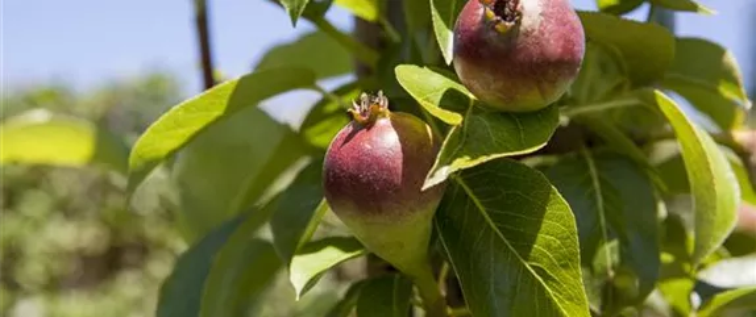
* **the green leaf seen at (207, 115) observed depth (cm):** 50.2
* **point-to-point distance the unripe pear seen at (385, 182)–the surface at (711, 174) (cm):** 11.5
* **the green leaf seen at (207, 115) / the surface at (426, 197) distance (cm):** 10.0
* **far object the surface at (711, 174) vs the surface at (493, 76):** surface at (711, 174)
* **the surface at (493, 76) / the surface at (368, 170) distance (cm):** 3.6
